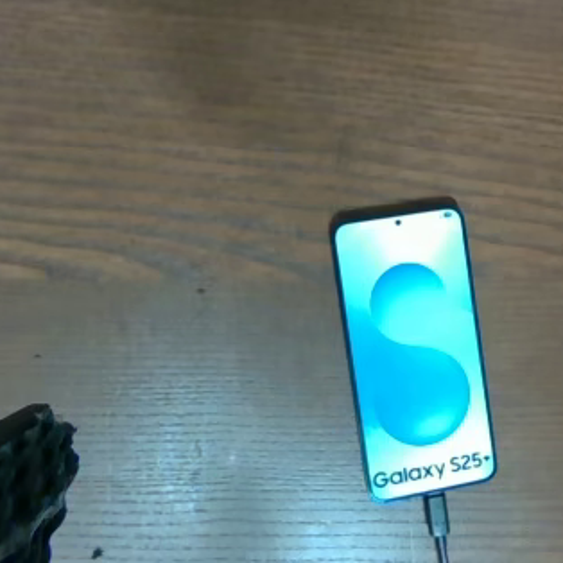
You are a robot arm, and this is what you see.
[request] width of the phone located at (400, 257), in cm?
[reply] 7.4 cm.
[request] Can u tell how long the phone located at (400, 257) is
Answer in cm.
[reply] 16.0 cm.
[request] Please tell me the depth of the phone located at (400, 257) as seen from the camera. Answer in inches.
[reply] 12.5 in.
